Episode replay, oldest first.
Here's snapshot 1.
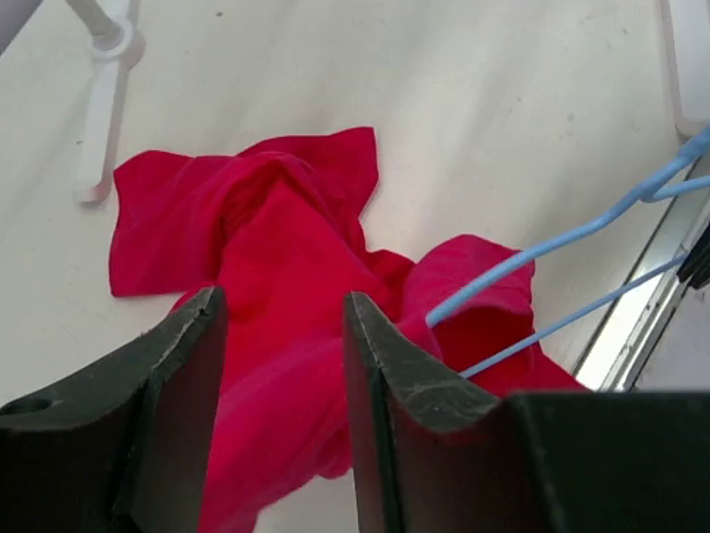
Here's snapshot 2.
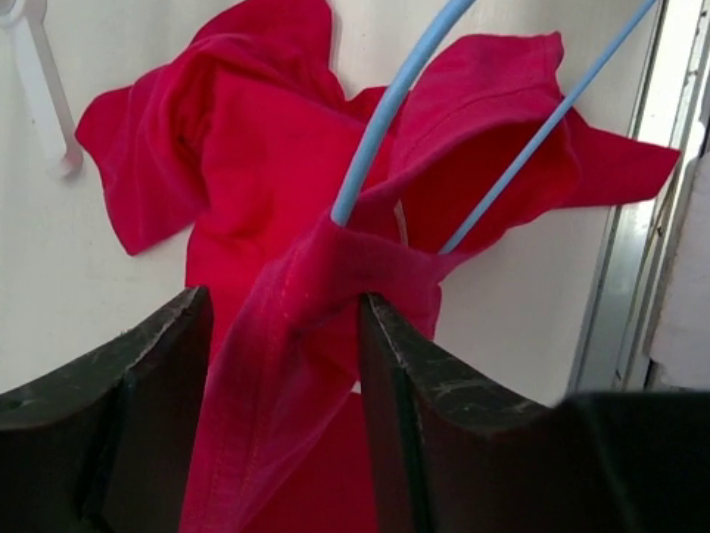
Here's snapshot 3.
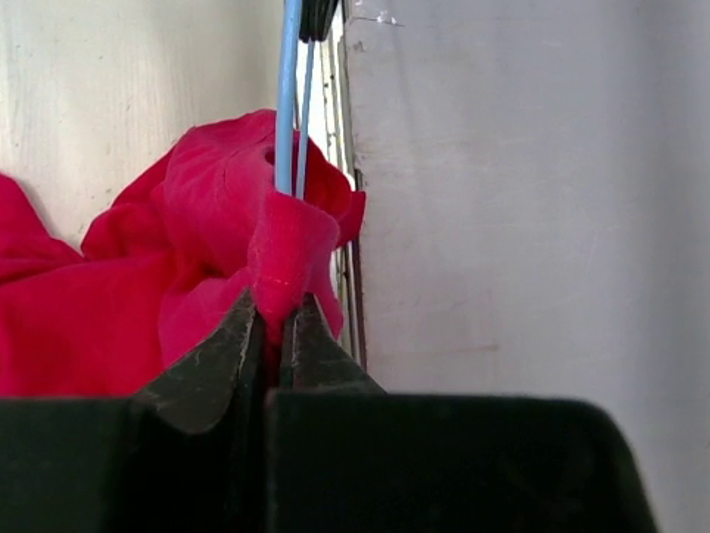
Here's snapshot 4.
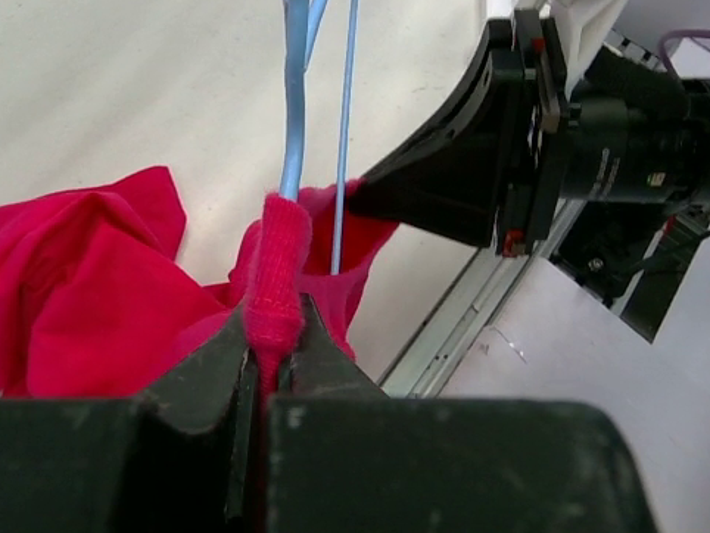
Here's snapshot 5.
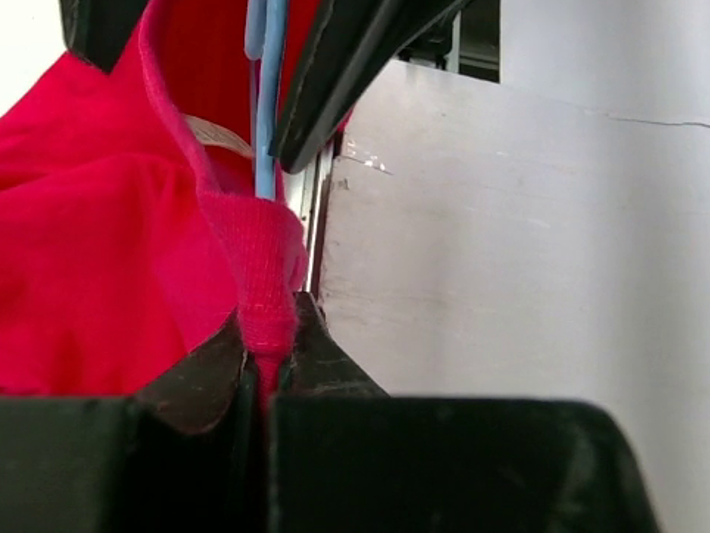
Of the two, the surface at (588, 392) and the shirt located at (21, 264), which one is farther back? The surface at (588, 392)
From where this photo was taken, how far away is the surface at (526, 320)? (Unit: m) 0.422 m
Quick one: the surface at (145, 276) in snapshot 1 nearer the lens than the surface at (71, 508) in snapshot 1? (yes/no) No
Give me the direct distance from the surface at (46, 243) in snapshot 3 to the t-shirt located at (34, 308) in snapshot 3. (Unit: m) 0.062 m
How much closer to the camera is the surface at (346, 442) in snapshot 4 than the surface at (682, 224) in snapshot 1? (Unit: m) 0.473 m
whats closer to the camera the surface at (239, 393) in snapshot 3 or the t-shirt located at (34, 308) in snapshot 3 The surface at (239, 393) in snapshot 3
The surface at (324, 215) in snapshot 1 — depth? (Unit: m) 0.455 m
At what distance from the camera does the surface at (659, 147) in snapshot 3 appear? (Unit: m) 0.465 m
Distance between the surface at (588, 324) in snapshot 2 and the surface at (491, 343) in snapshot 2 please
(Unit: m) 0.068 m
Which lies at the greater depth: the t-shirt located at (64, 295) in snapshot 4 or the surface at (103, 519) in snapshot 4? The t-shirt located at (64, 295) in snapshot 4
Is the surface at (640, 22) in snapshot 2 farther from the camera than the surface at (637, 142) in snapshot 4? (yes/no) Yes
